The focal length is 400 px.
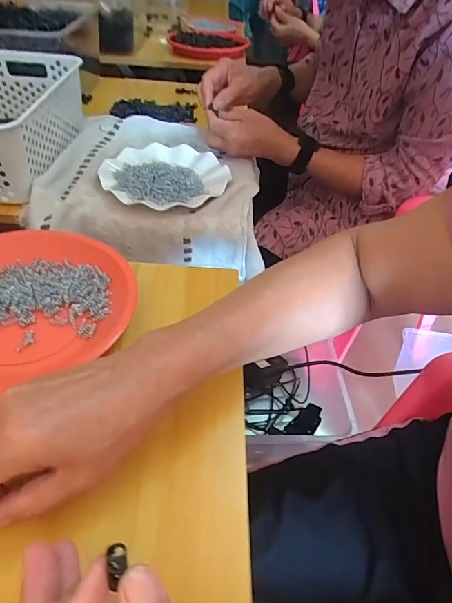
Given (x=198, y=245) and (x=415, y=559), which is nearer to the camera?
(x=415, y=559)

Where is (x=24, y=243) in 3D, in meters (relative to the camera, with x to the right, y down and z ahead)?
(-0.207, -0.060, 0.411)

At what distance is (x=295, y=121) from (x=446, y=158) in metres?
0.344

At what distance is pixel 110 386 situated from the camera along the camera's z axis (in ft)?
0.756

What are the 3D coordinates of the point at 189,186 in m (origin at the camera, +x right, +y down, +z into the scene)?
(-0.053, -0.165, 0.573)

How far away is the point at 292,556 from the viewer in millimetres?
363

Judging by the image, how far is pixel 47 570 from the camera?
194 mm

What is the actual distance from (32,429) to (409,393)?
429 mm

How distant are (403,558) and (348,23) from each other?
73.2 cm

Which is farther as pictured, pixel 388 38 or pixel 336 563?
pixel 388 38

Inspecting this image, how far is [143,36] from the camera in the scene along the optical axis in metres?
1.206

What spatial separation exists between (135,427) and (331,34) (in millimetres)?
718

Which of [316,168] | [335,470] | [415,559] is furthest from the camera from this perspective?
[316,168]

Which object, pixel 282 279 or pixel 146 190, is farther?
pixel 146 190

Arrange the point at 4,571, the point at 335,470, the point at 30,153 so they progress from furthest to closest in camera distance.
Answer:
1. the point at 30,153
2. the point at 335,470
3. the point at 4,571

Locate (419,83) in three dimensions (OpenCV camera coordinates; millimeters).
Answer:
(254, -287, 523)

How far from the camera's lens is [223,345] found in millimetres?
267

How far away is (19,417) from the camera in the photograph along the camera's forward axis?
20.9 centimetres

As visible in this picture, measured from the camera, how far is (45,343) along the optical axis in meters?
0.342

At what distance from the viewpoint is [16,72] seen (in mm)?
694

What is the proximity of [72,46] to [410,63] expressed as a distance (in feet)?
2.874

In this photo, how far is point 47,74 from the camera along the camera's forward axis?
695 millimetres

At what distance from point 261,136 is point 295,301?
0.420 metres
